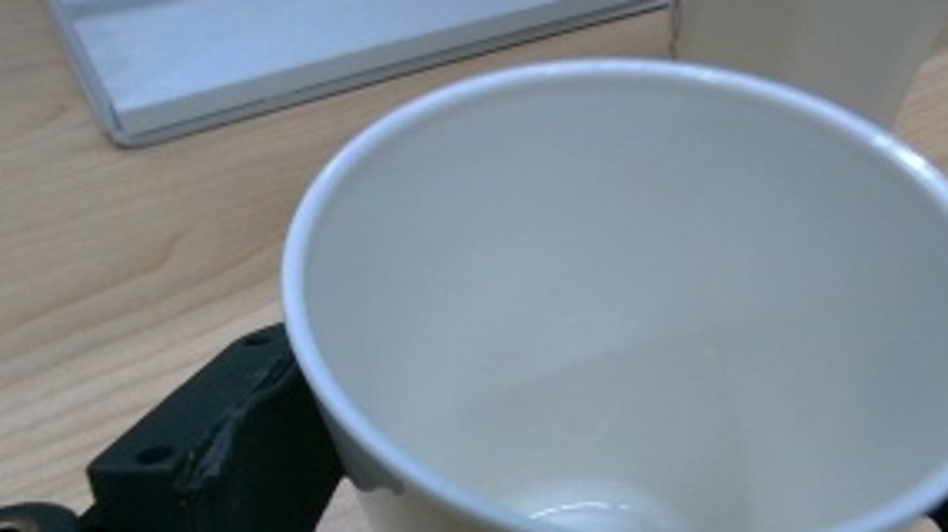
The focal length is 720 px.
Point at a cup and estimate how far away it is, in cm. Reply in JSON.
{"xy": [826, 34], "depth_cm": 18.4}
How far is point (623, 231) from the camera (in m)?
0.106
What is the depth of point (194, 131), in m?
0.259
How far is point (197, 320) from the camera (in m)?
0.205
